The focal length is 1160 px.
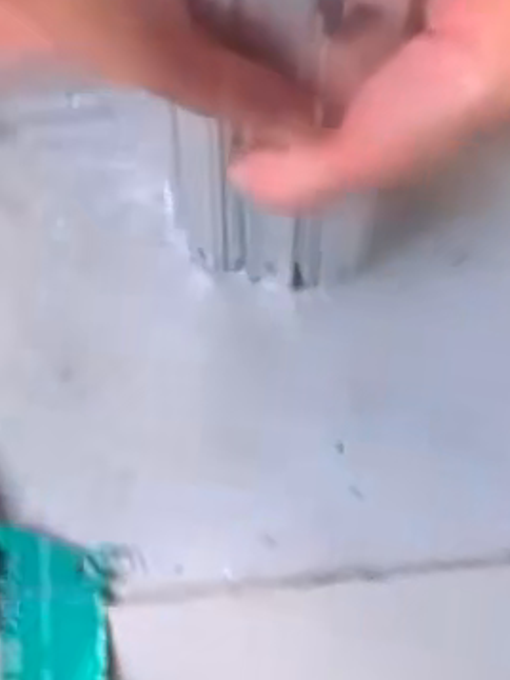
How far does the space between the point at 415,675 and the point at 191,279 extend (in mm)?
180

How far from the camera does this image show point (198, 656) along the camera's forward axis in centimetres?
44.3

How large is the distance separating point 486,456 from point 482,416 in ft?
0.053

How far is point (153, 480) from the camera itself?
465 mm

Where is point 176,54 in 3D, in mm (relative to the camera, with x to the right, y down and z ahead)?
(-22, -79, 320)

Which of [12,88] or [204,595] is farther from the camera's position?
[12,88]

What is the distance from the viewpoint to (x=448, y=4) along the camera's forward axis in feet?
1.112

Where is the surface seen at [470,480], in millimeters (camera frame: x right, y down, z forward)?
(84, 55, 468)

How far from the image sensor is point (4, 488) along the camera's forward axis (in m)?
0.457

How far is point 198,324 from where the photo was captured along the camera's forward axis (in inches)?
19.16

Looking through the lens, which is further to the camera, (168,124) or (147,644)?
(168,124)

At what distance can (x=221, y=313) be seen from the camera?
48.9 cm

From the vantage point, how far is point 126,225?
495mm

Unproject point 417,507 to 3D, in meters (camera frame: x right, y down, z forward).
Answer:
(0.063, 0.065, 0.463)

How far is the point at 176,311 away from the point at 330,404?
0.245ft

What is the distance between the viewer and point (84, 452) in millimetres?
467

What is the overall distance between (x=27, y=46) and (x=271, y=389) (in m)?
0.187

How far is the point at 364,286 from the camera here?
490 mm

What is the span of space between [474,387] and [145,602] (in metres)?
0.157

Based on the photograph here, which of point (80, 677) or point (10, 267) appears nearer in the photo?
point (80, 677)

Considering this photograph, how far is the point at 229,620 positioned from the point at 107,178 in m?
0.192
